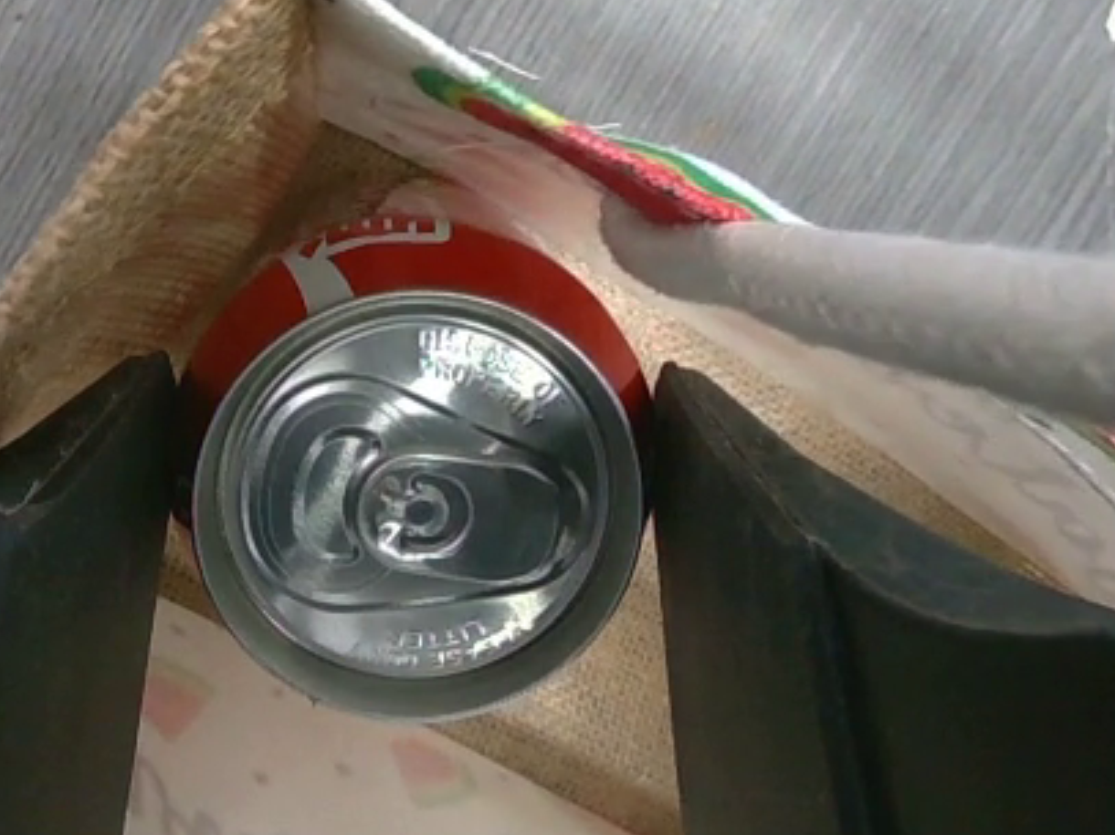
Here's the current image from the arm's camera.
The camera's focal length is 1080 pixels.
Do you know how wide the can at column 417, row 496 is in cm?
5.2 centimetres wide.
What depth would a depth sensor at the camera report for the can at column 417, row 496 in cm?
It's 12.6 centimetres away.
